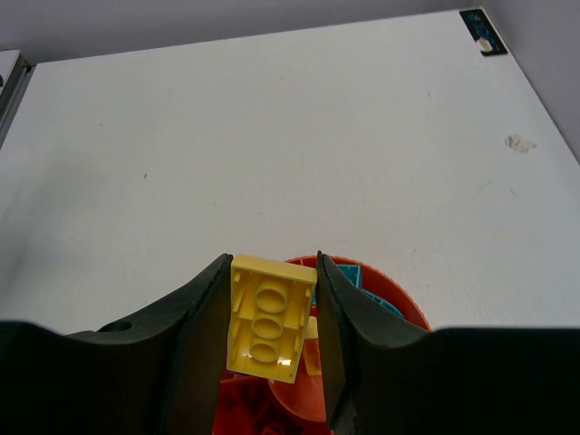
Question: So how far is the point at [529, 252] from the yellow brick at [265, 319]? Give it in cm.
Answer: Roughly 31.8 cm

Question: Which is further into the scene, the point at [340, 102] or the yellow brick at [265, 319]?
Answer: The point at [340, 102]

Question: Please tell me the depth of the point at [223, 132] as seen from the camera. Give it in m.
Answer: Roughly 0.451 m

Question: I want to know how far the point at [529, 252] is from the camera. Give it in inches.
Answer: Roughly 13.4 in

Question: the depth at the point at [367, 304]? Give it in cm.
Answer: Roughly 9.2 cm

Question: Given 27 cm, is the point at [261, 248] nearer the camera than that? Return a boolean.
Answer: False

